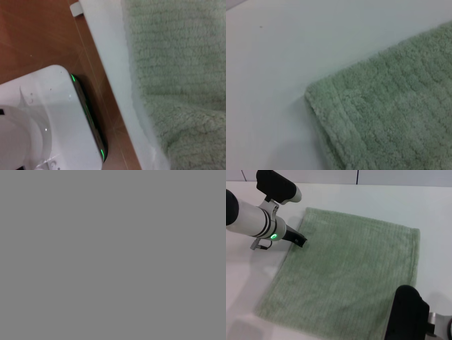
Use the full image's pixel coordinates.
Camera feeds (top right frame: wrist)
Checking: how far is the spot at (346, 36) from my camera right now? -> 27.7 cm
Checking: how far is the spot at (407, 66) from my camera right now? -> 24.1 cm
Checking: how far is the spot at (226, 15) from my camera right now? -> 30.5 cm
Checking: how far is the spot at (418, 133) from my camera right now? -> 21.5 cm
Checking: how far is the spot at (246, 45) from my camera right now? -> 28.3 cm
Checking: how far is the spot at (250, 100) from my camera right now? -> 25.1 cm
